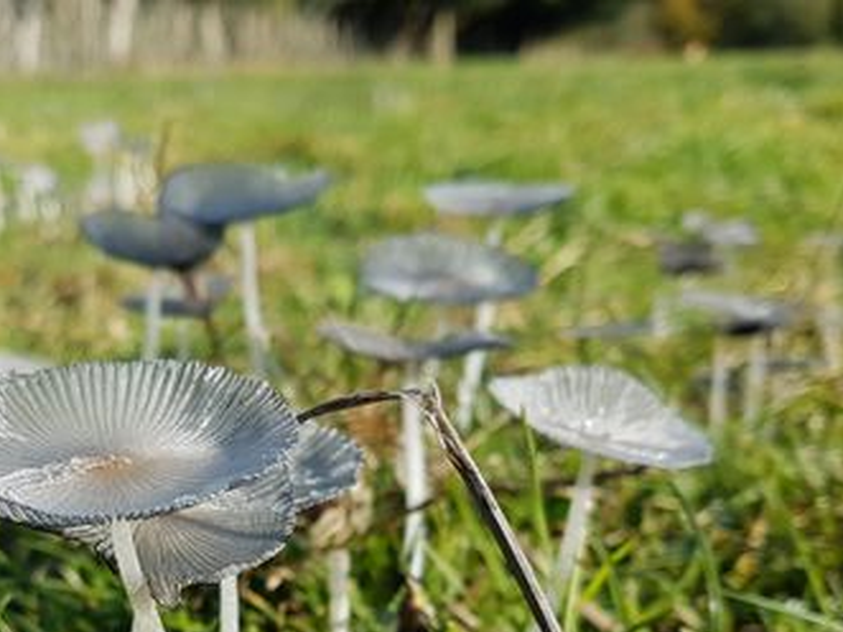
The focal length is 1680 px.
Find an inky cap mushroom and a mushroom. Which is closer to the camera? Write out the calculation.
Inky cap mushroom: pixel (602, 416), depth ≈ 26.8 cm
Mushroom: pixel (115, 490), depth ≈ 19.1 cm
Comparison: 19.1 < 26.8
Closer: mushroom
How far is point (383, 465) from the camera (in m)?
0.355
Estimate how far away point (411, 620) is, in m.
0.309
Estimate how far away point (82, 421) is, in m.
0.206
